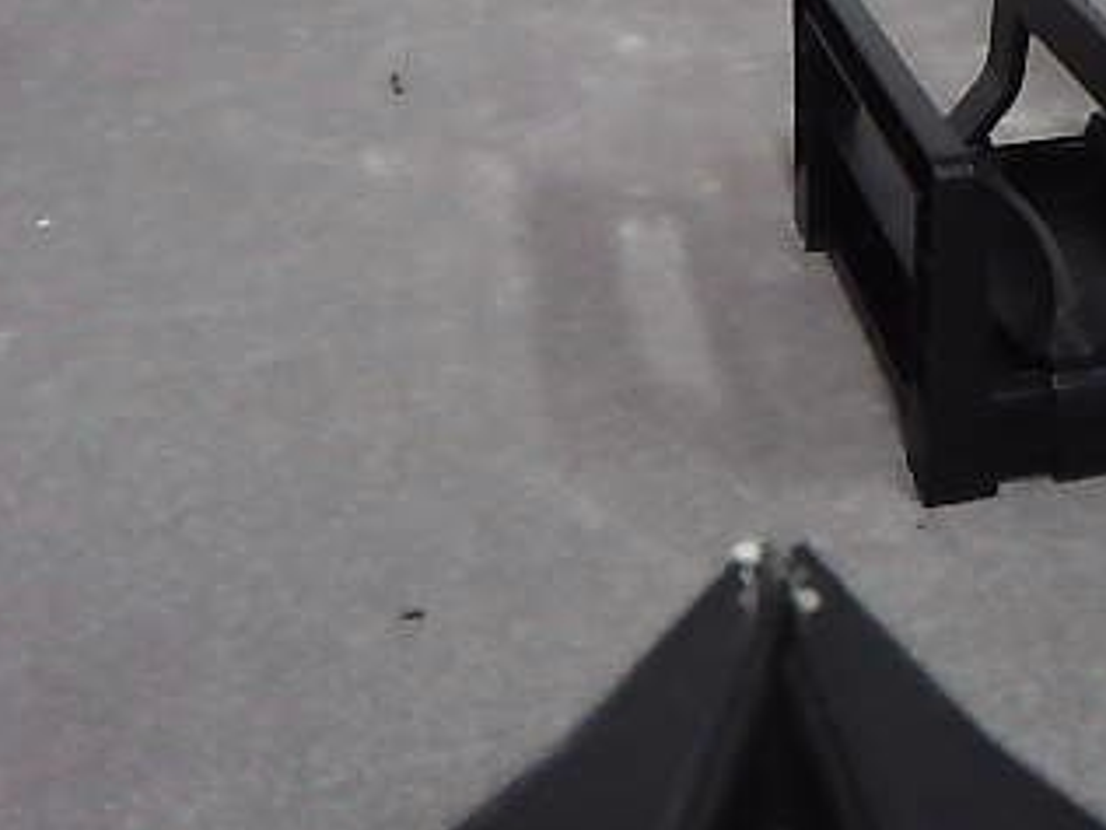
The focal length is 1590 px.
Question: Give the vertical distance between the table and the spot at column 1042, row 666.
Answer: 0 cm

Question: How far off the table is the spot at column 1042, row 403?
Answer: 2 cm

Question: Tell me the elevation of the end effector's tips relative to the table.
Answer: 12 cm

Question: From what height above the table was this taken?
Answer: 21 cm

